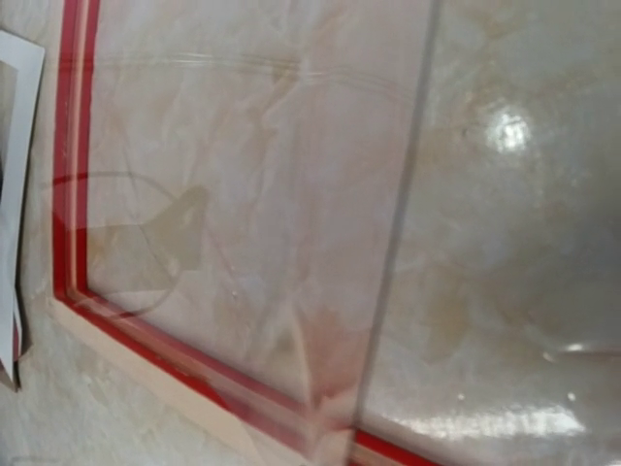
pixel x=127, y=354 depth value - 10.0 inches
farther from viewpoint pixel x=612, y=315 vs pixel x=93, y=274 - Pixel x=93, y=274
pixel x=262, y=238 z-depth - 7.4 inches
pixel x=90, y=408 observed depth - 12.2 inches
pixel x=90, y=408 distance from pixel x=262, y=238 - 8.4 inches
